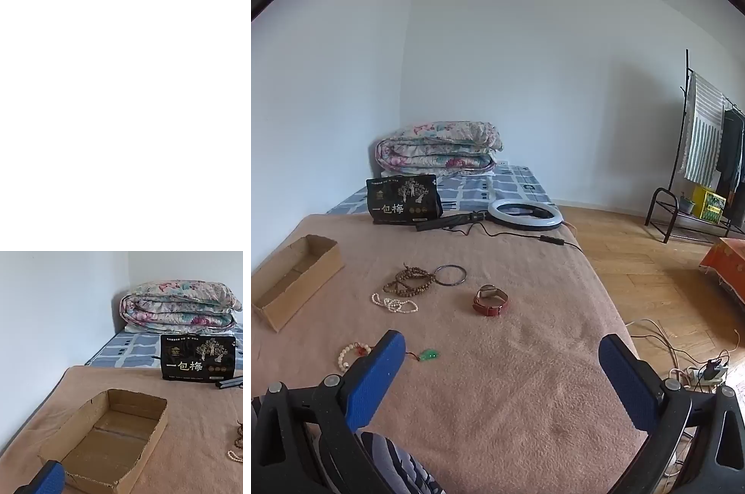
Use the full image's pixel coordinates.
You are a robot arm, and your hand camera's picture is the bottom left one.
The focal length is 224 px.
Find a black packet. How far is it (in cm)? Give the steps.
Location: (198, 357)
Opposite edges: (159, 357), (235, 359)
Size in the image = sqrt((235 - 159)^2 + (359 - 357)^2) = 76 px
Physical size ≈ 24.0 cm
Distance from the camera = focal length * physical size / size in the image = 224 * 24.0 / 76 = 70.7 cm
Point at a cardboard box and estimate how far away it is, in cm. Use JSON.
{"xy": [110, 447], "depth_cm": 44.9}
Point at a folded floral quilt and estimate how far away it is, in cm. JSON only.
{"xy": [179, 307], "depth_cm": 126.8}
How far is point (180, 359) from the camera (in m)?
0.69
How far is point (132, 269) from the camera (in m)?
1.57
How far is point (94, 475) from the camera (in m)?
0.38
